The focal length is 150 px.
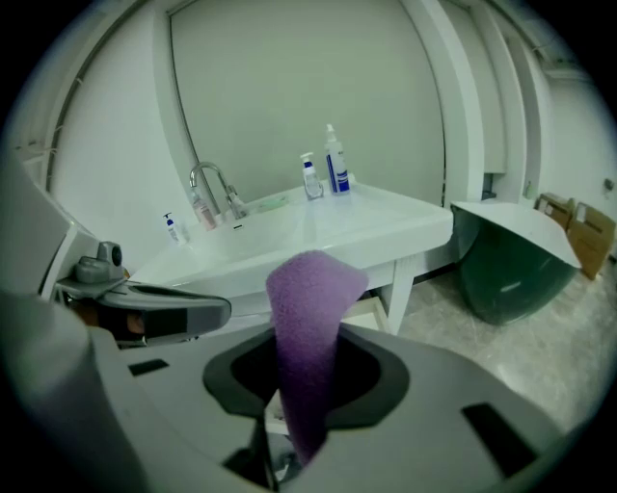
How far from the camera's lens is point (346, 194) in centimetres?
47.4

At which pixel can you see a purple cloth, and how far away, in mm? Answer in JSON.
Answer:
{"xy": [308, 327], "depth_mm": 73}

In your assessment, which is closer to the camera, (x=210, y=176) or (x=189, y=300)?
(x=189, y=300)

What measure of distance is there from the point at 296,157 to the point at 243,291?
72.3cm

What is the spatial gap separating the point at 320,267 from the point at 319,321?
3.4 centimetres

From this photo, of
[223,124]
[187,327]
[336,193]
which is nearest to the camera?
[187,327]

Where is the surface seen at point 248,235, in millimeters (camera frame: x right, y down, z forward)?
(-239, -50, 539)

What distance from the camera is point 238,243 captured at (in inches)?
21.52

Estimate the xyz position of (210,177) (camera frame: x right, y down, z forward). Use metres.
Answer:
(-0.557, -0.398, 0.680)

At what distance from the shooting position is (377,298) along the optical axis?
1.075 feet

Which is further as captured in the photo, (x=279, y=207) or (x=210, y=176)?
(x=210, y=176)

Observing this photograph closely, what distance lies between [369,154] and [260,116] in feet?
2.002

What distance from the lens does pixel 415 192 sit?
82.1 centimetres

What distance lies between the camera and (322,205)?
0.442 meters

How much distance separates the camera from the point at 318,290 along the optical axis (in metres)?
0.086

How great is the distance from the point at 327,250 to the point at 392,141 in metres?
0.907

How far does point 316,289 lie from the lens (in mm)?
87

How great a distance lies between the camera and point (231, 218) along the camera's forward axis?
593mm
